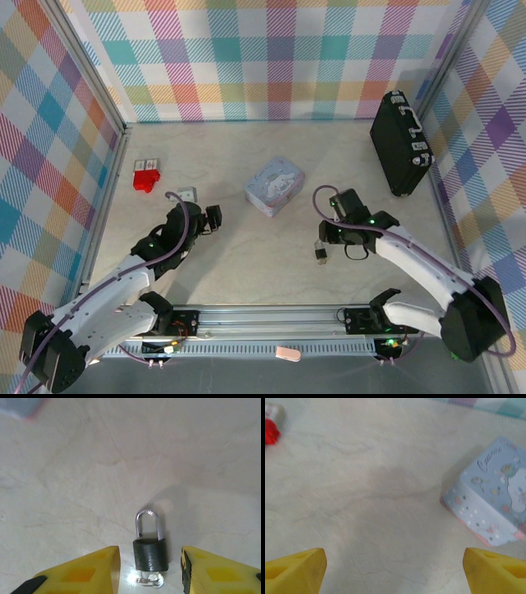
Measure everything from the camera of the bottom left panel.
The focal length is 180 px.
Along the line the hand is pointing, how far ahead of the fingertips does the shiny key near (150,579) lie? 2.2 inches
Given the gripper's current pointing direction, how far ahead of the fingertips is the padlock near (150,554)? 2.2 inches
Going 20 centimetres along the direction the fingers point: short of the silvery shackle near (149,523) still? Nope
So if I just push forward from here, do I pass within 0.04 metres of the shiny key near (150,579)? Nope
